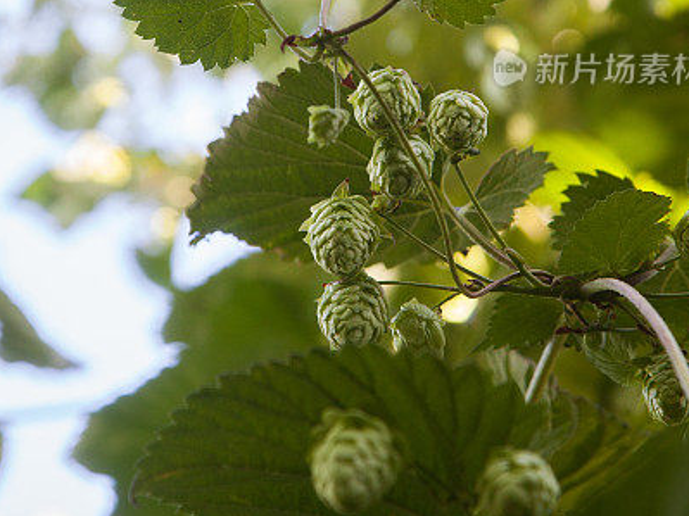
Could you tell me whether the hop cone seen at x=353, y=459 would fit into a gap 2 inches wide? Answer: Yes
